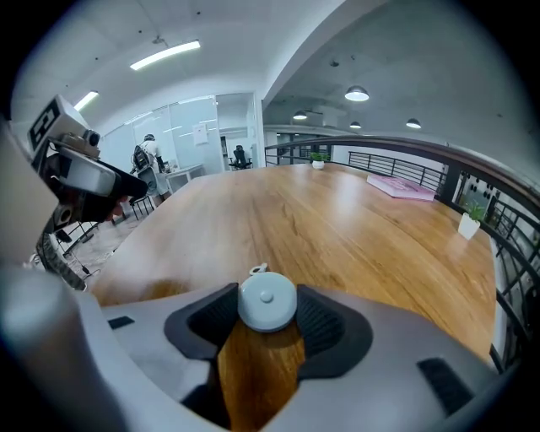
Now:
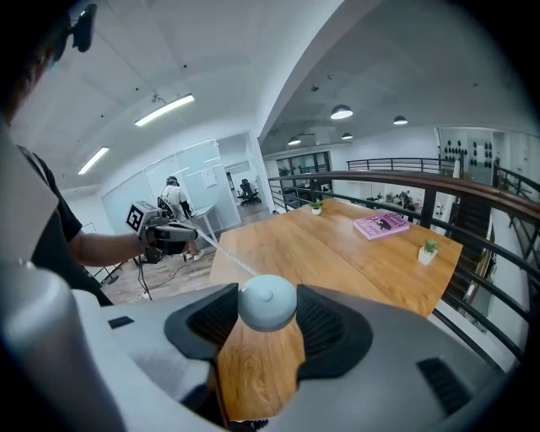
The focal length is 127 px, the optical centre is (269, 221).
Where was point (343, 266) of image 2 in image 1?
[367, 214]
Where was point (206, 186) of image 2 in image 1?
[195, 144]
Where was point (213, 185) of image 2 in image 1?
[203, 143]
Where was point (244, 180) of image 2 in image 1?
[238, 147]
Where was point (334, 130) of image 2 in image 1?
[344, 115]
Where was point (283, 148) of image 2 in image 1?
[287, 121]
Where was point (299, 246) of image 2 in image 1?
[293, 188]
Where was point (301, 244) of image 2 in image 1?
[296, 186]
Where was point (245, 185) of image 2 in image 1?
[240, 152]
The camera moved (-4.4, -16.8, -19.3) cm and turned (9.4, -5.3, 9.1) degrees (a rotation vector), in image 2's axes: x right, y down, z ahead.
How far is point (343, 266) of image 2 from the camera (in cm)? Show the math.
Match in image 1: (367, 214)
Lens distortion: too large to triangulate
Estimated depth ≈ 39.4 cm
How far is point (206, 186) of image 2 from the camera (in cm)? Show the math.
Match in image 1: (195, 144)
Lens distortion: too large to triangulate
Estimated depth ≈ 302.2 cm
